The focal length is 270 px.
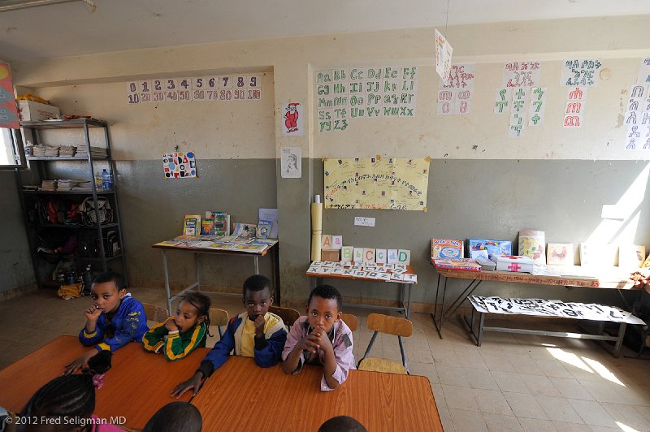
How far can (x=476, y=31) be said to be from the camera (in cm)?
244

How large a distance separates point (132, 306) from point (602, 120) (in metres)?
4.14

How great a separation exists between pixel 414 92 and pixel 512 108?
95 centimetres

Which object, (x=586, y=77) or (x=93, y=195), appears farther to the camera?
(x=93, y=195)

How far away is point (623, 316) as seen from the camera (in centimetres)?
238

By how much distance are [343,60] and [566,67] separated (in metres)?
2.10

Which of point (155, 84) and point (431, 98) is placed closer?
point (431, 98)

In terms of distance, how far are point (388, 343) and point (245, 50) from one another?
330cm

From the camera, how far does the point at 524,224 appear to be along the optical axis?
110 inches

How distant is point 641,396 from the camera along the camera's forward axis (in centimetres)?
197

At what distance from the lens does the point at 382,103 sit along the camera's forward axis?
280cm

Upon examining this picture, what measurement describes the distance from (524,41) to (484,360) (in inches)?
114

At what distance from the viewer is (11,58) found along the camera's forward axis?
3.25 metres

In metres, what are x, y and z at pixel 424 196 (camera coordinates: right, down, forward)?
(1.08, -0.21, 2.88)

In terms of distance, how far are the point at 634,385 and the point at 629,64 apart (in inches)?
108

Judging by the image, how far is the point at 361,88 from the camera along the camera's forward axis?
2801 mm

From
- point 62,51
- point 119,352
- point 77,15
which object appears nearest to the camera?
point 119,352

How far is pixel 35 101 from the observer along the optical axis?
3311mm

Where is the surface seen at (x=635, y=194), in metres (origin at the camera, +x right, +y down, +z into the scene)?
(3.01, -0.21, 2.57)

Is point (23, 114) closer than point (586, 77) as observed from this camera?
No

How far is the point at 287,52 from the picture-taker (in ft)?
8.94

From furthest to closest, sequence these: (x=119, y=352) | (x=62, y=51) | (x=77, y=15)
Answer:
(x=62, y=51), (x=77, y=15), (x=119, y=352)

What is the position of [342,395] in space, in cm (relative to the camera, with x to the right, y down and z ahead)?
(7, 74, 110)
